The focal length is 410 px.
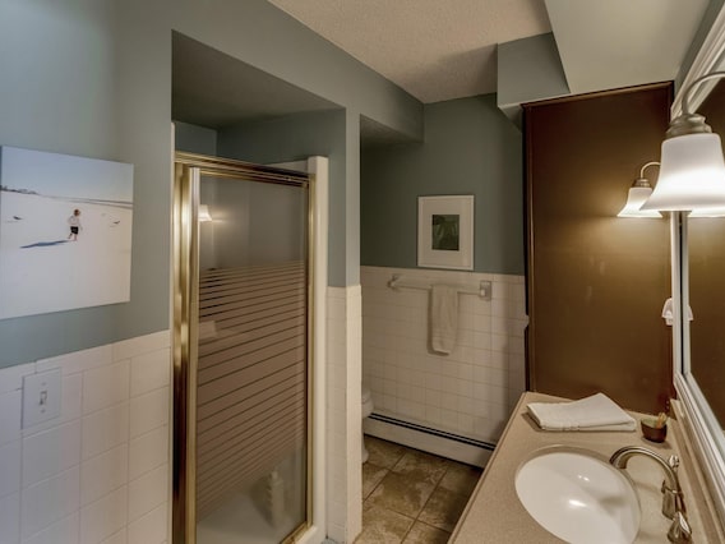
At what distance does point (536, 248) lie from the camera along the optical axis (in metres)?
1.99

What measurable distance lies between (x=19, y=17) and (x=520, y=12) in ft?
5.35

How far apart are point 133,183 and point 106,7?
0.45m

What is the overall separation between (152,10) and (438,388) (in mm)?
2542

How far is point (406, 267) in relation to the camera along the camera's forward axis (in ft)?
9.60

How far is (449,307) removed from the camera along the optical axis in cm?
272

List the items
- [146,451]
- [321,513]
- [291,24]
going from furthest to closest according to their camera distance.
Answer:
1. [321,513]
2. [291,24]
3. [146,451]

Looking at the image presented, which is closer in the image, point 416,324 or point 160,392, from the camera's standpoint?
point 160,392

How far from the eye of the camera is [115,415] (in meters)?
1.11

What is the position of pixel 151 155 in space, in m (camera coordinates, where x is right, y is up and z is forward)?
(-0.60, 0.33, 1.18)

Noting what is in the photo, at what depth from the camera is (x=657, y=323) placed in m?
1.74

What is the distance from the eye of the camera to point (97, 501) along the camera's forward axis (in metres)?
1.08

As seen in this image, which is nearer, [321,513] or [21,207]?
[21,207]

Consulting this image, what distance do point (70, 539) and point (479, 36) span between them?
2.27m

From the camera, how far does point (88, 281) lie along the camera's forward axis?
1035mm

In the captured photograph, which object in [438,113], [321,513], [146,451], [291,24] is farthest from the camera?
[438,113]

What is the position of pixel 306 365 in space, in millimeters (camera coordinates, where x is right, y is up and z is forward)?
(-268, -454, 1997)

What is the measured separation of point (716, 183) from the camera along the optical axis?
0.74 m

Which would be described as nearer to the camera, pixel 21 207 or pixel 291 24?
pixel 21 207

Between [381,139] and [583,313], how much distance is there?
1.60 metres

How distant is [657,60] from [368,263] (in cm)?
204

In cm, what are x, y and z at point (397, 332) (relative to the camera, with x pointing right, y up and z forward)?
(26, -44, 300)

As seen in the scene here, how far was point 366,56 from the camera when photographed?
79.5 inches
